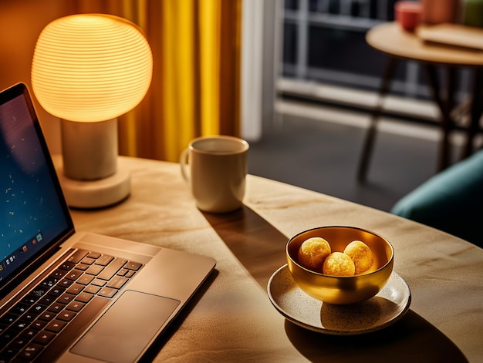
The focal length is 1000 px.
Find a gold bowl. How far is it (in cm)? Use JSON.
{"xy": [343, 283], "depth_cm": 106.4}
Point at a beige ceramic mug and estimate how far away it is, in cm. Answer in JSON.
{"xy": [216, 172], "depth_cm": 131.1}
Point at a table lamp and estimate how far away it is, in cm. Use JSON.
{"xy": [90, 99], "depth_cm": 129.7}
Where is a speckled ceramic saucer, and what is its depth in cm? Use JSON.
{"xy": [339, 314], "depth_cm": 109.7}
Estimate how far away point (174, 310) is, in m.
1.106
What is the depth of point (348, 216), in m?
1.324
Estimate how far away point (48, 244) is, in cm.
119.7
